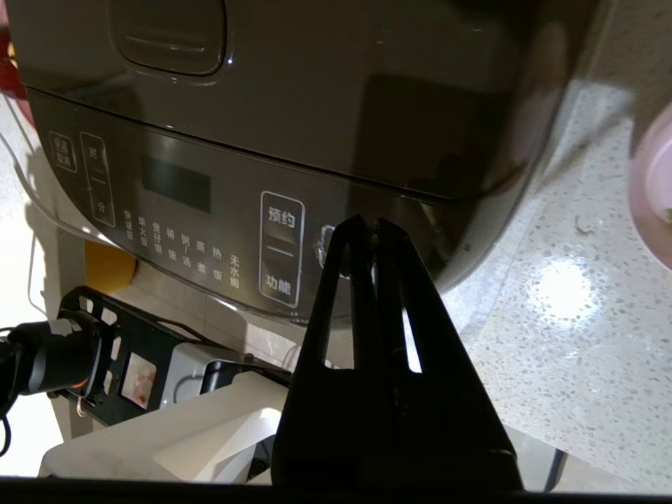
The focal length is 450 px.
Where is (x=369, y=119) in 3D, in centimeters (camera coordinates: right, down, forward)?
(0.9, -3.7, 12.7)

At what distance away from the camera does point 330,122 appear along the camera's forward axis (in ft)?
0.45

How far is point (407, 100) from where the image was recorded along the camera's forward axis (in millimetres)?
118

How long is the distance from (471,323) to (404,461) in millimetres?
297

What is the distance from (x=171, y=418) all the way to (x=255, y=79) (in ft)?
0.94

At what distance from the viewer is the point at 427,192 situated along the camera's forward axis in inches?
5.02

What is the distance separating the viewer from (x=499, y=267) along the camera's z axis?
0.33 meters

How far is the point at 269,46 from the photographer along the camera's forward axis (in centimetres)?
13.7

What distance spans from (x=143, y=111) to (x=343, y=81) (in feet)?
0.31

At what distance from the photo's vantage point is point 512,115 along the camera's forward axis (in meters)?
0.12

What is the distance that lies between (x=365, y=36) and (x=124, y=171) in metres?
0.13

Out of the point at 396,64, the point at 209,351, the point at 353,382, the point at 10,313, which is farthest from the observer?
the point at 10,313

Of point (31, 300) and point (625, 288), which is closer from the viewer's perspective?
point (625, 288)

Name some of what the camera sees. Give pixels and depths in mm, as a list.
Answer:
- button panel [281, 248]: 171 mm

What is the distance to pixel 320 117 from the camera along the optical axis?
13.8 cm

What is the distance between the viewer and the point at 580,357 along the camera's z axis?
0.32m

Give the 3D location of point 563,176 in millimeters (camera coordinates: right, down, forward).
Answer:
(147, -49, 292)

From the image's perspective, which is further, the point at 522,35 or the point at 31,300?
the point at 31,300
